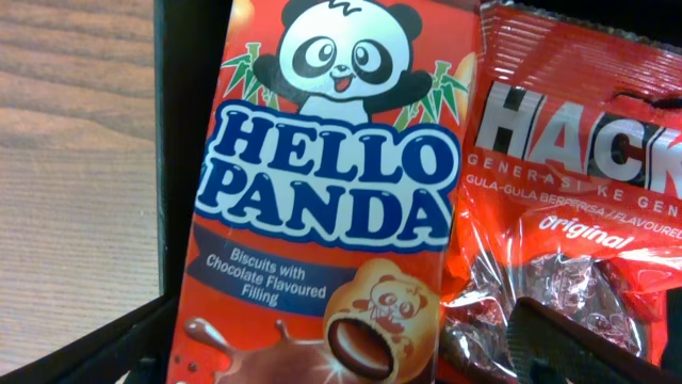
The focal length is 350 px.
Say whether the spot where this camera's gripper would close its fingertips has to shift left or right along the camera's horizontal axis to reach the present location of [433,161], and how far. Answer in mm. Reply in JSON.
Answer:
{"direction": "right", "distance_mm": 21}

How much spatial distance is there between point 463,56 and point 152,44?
13.9 cm

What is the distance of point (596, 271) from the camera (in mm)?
121

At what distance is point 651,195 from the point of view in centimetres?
10.7

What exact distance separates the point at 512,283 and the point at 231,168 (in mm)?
105

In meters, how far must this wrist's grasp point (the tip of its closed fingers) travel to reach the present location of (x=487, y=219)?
0.062

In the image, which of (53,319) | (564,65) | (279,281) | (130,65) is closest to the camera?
(279,281)

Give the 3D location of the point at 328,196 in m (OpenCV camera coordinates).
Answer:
(-0.003, 0.001, 0.077)

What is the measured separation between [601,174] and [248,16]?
0.372 ft

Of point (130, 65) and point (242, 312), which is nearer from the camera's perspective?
point (242, 312)

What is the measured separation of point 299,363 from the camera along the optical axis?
0.075 meters

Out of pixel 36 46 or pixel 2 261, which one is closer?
pixel 36 46

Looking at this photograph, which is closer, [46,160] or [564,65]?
[564,65]

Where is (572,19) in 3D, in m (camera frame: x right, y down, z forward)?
(0.069, -0.052, 0.103)

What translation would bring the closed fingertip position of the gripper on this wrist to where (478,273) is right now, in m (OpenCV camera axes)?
(0.050, -0.004, 0.030)

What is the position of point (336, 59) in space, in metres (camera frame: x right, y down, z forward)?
(-0.002, -0.031, 0.080)

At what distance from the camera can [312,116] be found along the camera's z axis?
0.080m

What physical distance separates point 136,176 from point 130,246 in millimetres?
40

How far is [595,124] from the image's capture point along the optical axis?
107mm

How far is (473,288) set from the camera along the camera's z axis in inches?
4.99

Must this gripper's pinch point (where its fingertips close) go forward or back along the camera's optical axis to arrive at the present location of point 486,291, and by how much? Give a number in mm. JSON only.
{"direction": "forward", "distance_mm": 31}

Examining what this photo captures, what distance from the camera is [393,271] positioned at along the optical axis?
0.243 ft

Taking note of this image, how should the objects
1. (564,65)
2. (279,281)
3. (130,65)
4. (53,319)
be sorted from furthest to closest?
1. (53,319)
2. (130,65)
3. (564,65)
4. (279,281)

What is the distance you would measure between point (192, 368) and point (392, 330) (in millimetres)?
45

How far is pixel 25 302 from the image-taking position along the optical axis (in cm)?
19.8

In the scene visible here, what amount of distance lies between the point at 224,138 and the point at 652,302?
0.496 feet

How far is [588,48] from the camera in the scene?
0.338 ft
